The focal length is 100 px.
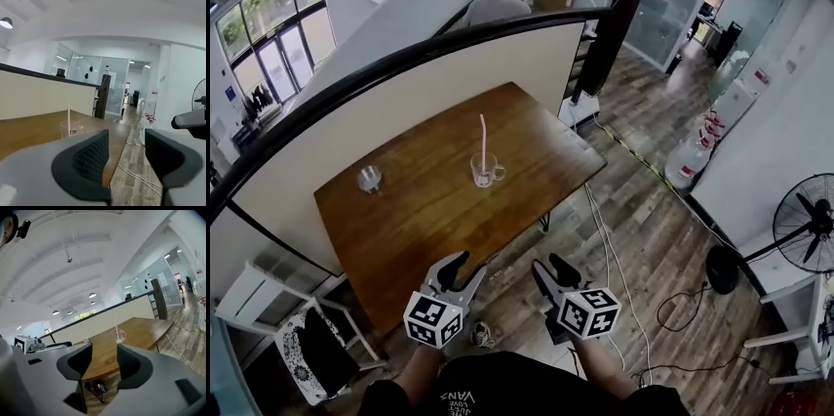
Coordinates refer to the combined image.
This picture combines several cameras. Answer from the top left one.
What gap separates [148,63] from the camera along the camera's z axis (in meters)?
3.547

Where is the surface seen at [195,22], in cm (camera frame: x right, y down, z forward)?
(195.0, -175.0, 98.8)

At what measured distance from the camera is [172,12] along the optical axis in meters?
1.184

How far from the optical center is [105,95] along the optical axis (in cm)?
201.6

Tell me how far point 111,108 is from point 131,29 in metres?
3.012

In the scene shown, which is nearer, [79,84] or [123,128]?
[123,128]

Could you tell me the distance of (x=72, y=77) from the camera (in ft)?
14.848

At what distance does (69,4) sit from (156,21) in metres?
2.895

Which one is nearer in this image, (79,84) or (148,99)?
(79,84)

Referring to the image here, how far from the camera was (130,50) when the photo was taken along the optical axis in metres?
3.444

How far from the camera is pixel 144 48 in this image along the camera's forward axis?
3.202 meters

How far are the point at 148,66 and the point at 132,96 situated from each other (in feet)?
5.537

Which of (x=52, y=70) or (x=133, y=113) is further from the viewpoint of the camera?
(x=133, y=113)

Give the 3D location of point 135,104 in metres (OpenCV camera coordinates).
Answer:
(1.561, 0.078, 4.586)

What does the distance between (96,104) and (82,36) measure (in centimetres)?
169.8

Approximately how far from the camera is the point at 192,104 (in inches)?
41.90

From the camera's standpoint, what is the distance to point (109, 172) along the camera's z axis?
0.299m

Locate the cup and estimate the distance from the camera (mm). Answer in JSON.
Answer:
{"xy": [73, 128], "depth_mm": 402}
